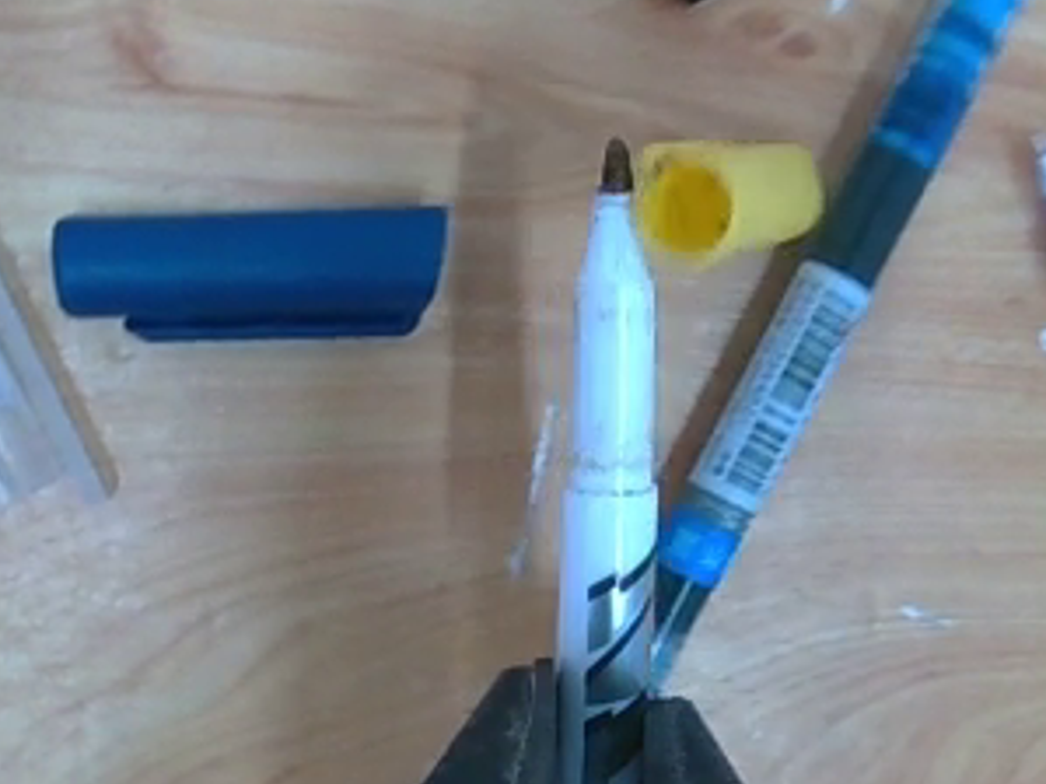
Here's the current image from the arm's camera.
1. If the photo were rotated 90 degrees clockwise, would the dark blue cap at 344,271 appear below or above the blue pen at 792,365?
Above.
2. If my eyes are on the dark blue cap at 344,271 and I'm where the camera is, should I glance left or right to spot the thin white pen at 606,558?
Right.
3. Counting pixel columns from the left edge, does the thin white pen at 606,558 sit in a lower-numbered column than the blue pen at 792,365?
Yes.
